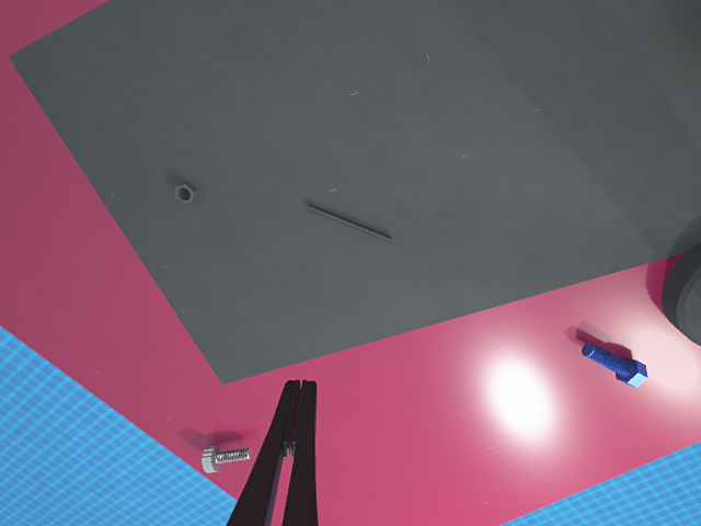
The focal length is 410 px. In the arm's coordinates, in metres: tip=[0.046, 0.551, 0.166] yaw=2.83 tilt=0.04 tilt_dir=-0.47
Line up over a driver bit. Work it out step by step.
Driver bit: at (349, 223)
Going straight down, the gripper lands at: (343, 214)
Offset right in the image ≈ 0.005 m
Offset up in the image ≈ -0.005 m
Image right, in the arm's axes = (cos(yaw), sin(yaw)) = (cos(2.83), sin(2.83)) = (-0.952, 0.307)
Image up, in the arm's axes = (-sin(yaw), cos(yaw)) = (-0.307, -0.952)
Move = offset right * image right + offset up * image up = 0.005 * (-0.952, 0.307) + (-0.005) * (-0.307, -0.952) = (-0.003, 0.006) m
New position = tip + move = (0.046, 0.551) + (-0.003, 0.006) = (0.043, 0.557) m
Length of the move = sqrt((-0.003)^2 + 0.006^2) = 0.007 m
Lined up before moving (within 0.02 m)? 0.007 < 0.02, so yes
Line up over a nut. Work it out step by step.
Nut: at (182, 196)
Going straight down, the gripper lands at: (343, 214)
Offset right in the image ≈ -0.113 m
Offset up in the image ≈ 0.011 m
Image right, in the arm's axes = (cos(yaw), sin(yaw)) = (cos(2.83), sin(2.83)) = (-0.952, 0.307)
Image up, in the arm's axes = (-sin(yaw), cos(yaw)) = (-0.307, -0.952)
Move = offset right * image right + offset up * image up = -0.113 * (-0.952, 0.307) + 0.011 * (-0.307, -0.952) = (0.104, -0.045) m
New position = tip + move = (0.046, 0.551) + (0.104, -0.045) = (0.150, 0.506) m
Length of the move = sqrt(0.104^2 + (-0.045)^2) = 0.113 m
Lined up before moving (within 0.02 m)? 0.113 >= 0.02, so no
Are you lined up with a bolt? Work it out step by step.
Bolt: at (621, 366)
Going straight down, the gripper lands at: (343, 214)
Offset right in the image ≈ 0.214 m
Offset up in the image ≈ -0.112 m
Image right, in the arm's axes = (cos(yaw), sin(yaw)) = (cos(2.83), sin(2.83)) = (-0.952, 0.307)
Image up, in the arm's axes = (-sin(yaw), cos(yaw)) = (-0.307, -0.952)
Move = offset right * image right + offset up * image up = 0.214 * (-0.952, 0.307) + (-0.112) * (-0.307, -0.952) = (-0.169, 0.172) m
New position = tip + move = (0.046, 0.551) + (-0.169, 0.172) = (-0.123, 0.723) m
Length of the move = sqrt((-0.169)^2 + 0.172^2) = 0.241 m
Lined up (within 0.02 m)? 0.241 >= 0.02, so no
